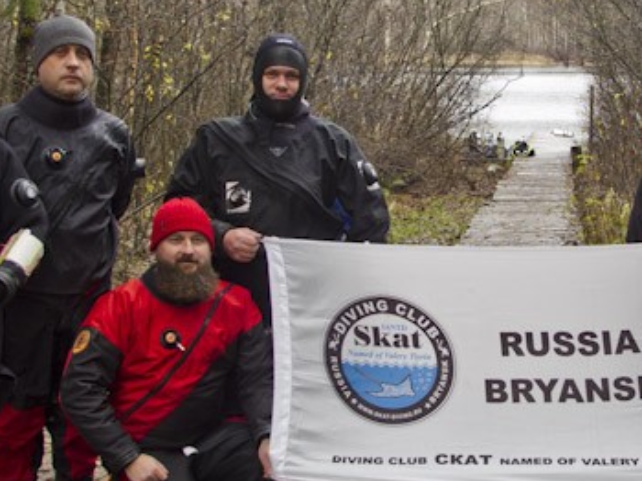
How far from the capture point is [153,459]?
440cm

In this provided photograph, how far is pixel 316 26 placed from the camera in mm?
14757

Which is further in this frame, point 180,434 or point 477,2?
point 477,2

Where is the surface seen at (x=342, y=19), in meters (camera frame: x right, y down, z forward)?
(0.29, -3.01, 15.50)

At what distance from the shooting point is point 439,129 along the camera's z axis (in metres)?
19.7

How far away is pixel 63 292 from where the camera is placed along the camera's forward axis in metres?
4.78

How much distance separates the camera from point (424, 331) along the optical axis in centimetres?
462

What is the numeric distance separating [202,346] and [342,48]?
11.4 m

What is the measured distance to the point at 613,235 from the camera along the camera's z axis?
11183mm

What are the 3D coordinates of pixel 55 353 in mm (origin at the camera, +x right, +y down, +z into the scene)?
(-1081, 464, 4915)

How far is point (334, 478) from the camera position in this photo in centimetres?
448

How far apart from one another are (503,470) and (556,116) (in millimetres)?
36972

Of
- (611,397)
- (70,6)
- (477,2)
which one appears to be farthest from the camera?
(477,2)

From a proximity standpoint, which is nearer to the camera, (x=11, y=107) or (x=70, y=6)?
(x=11, y=107)

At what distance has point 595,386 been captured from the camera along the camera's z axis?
448cm

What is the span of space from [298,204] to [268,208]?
128 mm

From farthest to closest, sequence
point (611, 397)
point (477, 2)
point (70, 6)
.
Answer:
point (477, 2)
point (70, 6)
point (611, 397)

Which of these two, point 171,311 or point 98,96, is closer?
point 171,311

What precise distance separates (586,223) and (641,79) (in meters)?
1.96

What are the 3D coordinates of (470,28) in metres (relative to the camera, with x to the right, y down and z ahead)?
(2.56, -3.65, 19.31)

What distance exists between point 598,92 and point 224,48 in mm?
8132

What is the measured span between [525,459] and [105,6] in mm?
6890

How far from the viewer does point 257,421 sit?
4572 millimetres
